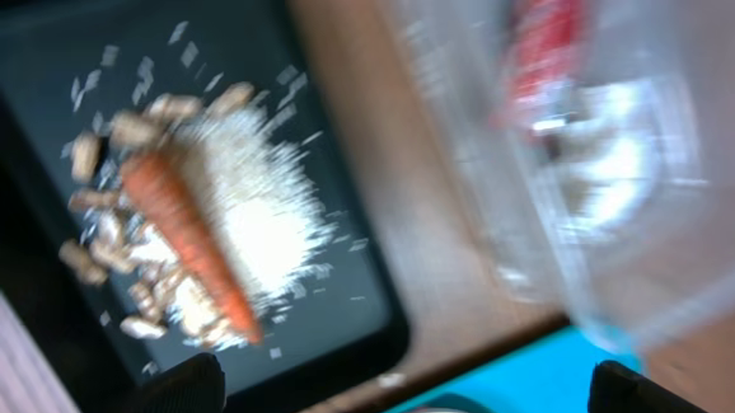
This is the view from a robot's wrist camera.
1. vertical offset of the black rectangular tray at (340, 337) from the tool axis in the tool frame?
12.1 cm down
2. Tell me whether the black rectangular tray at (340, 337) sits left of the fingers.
Yep
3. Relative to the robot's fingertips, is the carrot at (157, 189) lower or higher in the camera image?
Higher
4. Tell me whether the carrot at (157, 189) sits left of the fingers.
Yep
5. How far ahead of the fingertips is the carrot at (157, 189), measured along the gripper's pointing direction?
Around 12.9 cm
